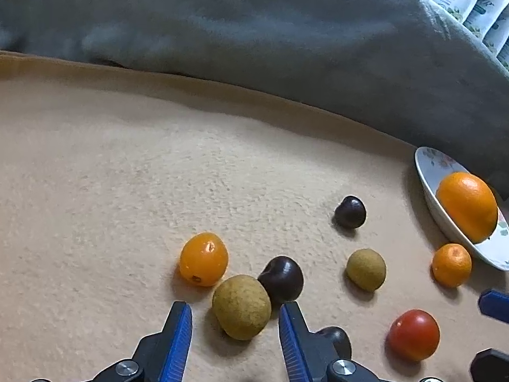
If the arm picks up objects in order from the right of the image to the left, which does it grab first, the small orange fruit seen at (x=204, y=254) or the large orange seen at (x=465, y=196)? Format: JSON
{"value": "the large orange"}
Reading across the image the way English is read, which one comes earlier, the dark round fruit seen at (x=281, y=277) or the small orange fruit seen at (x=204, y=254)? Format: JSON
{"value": "the small orange fruit"}
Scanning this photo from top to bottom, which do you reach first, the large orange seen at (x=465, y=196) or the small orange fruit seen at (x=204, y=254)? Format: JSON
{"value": "the large orange"}
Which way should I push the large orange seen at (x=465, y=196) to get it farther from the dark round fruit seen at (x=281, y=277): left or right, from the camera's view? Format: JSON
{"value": "right"}
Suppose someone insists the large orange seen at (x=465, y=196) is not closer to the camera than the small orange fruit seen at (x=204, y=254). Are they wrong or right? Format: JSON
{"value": "right"}
